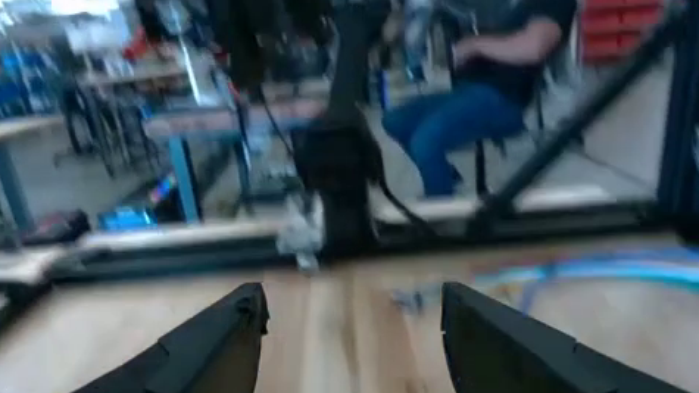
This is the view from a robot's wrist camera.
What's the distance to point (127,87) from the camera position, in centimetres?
466.9 cm
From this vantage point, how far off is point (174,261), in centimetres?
55.9 cm
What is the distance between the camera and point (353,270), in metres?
0.525 m
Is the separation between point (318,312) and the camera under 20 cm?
Nope
